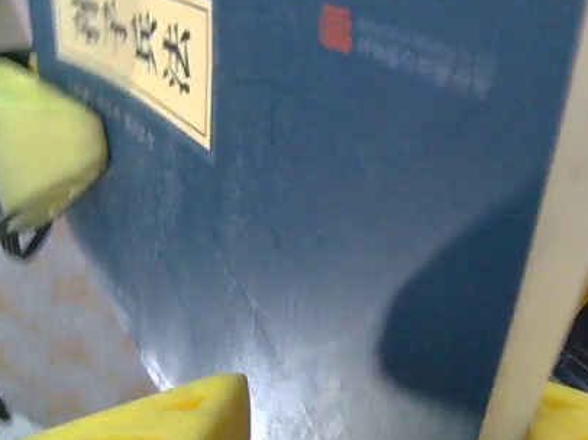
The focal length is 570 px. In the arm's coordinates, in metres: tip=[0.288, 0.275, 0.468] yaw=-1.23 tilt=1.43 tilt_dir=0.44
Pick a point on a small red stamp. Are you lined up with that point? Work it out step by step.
Small red stamp: pixel (335, 28)
Where the gripper would land if lowered vertically: (371, 399)
Gap right in the image ≈ 0.026 m (measured in the arm's xy plane; from this camera angle, the point appears left of the landing spot)
Gap up in the image ≈ 0.020 m
Image right, in the arm's axes = (cos(yaw), sin(yaw)) = (cos(-1.23), sin(-1.23)) = (0.334, -0.942)
Image up, in the arm's axes = (-sin(yaw), cos(yaw)) = (0.942, 0.334)
Move = gap right × image right + gap up × image up = 0.026 × (0.334, -0.942) + 0.020 × (0.942, 0.334) = (0.028, -0.018) m
Goal = tip + move = (0.288, 0.275) + (0.028, -0.018) = (0.316, 0.257) m
Distance to move = √(0.028² + (-0.018)²) = 0.033 m
Lined up (within 0.02 m)? 0.033 ≥ 0.02, so no
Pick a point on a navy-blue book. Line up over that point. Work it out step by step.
Navy-blue book: pixel (335, 220)
Where the gripper would land if lowered vertically: (371, 399)
Gap right in the image ≈ 0.011 m (measured in the arm's xy plane; from this camera angle, the point appears left of the landing spot)
Gap up in the image ≈ 0.011 m
Image right, in the arm's axes = (cos(yaw), sin(yaw)) = (cos(-1.23), sin(-1.23)) = (0.334, -0.942)
Image up, in the arm's axes = (-sin(yaw), cos(yaw)) = (0.942, 0.334)
Move = gap right × image right + gap up × image up = 0.011 × (0.334, -0.942) + 0.011 × (0.942, 0.334) = (0.014, -0.007) m
Goal = tip + move = (0.288, 0.275) + (0.014, -0.007) = (0.302, 0.268) m
Distance to move = √(0.014² + (-0.007)²) = 0.016 m
Lined up before the move (within 0.02 m)? 0.016 < 0.02, so yes
